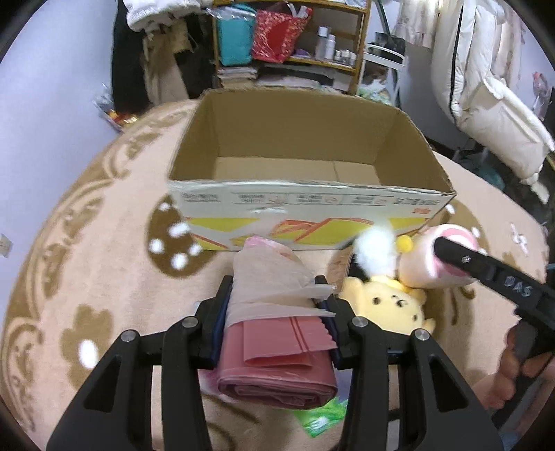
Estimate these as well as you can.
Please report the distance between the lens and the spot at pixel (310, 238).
7.8 inches
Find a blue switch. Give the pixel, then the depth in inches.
I can't see the blue switch here.
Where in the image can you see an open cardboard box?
(312, 205)
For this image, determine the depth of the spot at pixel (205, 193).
5.1 inches
